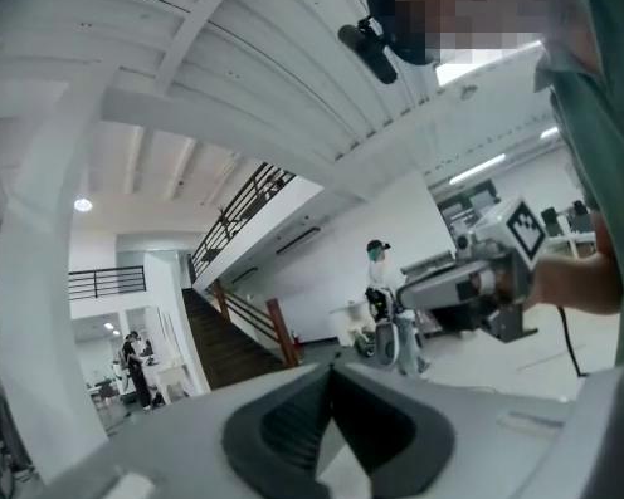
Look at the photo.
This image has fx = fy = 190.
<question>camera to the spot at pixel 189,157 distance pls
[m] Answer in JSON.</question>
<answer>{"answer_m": 4.80}</answer>
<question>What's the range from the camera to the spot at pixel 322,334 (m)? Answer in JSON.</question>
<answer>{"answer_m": 3.96}</answer>
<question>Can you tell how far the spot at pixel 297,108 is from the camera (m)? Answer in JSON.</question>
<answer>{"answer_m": 1.58}</answer>
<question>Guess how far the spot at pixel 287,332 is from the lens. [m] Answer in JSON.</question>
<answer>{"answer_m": 3.10}</answer>
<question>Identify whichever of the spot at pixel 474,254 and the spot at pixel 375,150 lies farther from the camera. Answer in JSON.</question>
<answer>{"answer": "spot at pixel 375,150"}</answer>
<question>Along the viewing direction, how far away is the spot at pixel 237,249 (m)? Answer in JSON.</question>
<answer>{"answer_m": 3.83}</answer>
